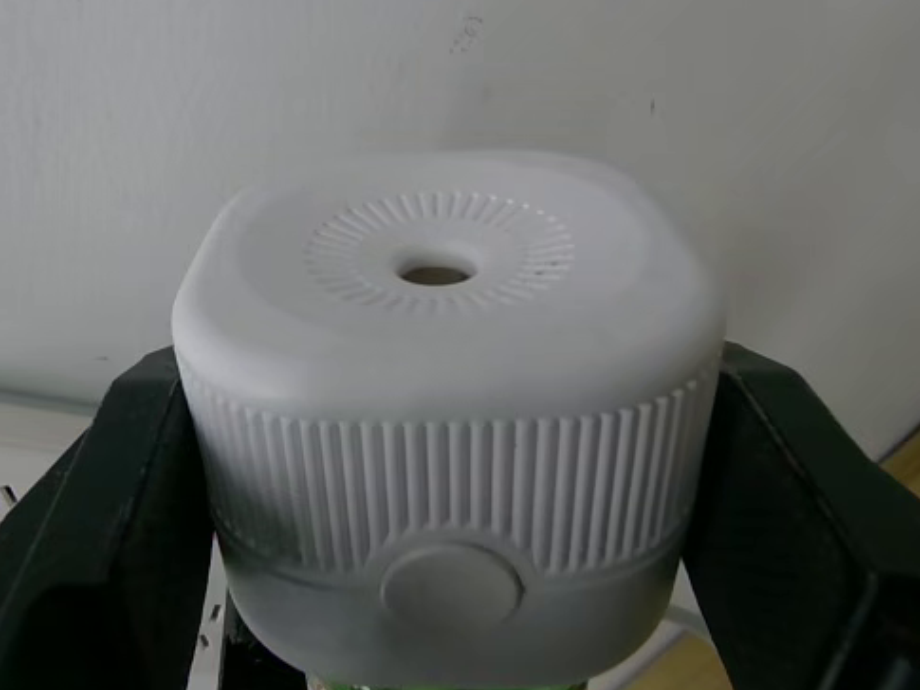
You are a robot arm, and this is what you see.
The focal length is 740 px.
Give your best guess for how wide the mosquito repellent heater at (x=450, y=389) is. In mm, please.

Roughly 50 millimetres.

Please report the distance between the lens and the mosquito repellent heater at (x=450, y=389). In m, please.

0.062 metres or so.

